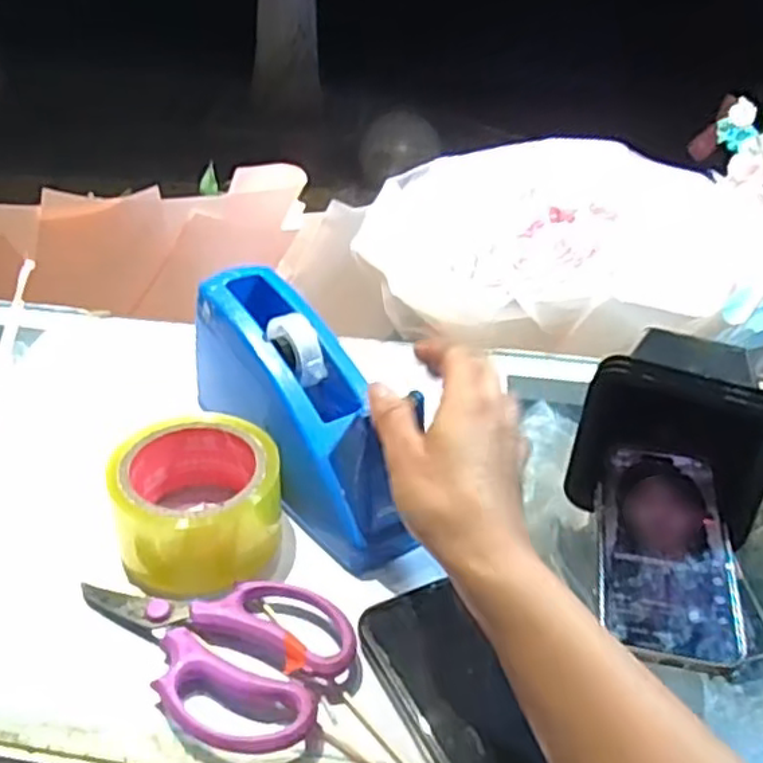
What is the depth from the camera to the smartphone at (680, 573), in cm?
45.3
